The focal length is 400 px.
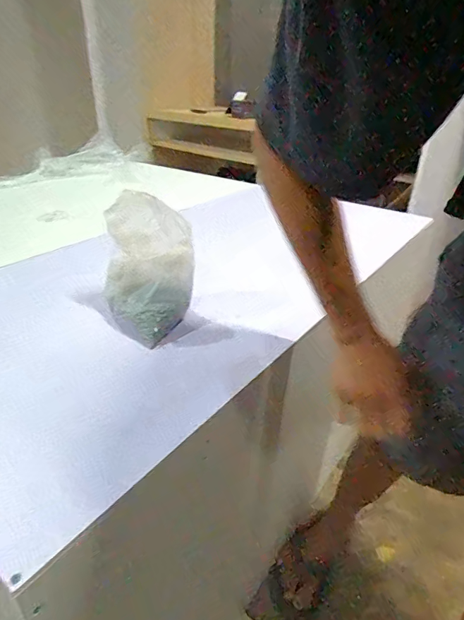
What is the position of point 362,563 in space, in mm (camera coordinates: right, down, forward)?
(293, 569, 903)

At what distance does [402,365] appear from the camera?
449mm

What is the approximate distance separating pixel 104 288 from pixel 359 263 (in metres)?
0.357

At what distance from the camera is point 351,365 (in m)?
0.472

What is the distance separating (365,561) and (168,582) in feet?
1.440

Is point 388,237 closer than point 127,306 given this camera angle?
Yes

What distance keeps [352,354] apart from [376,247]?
0.407ft

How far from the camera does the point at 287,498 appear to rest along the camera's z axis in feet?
3.172

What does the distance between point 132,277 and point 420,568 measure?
88.5cm

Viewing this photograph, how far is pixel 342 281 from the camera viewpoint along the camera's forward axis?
0.461 m

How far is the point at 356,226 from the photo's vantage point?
0.433m

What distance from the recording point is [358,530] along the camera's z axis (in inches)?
37.19

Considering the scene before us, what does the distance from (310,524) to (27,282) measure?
812 mm

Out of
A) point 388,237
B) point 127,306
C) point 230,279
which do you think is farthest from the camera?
point 230,279

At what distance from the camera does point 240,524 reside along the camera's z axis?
924 millimetres

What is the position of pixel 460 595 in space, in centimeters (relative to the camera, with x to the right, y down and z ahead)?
(47.3, 59.1, 83.4)

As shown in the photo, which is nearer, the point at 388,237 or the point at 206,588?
the point at 388,237

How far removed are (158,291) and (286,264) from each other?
0.905ft

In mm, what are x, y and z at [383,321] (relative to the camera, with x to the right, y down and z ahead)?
(172, 13, 456)

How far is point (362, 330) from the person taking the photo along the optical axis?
1.525ft

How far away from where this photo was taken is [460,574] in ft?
2.841

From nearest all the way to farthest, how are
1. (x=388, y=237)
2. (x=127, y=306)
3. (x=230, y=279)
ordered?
1. (x=388, y=237)
2. (x=127, y=306)
3. (x=230, y=279)

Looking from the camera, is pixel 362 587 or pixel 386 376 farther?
pixel 362 587
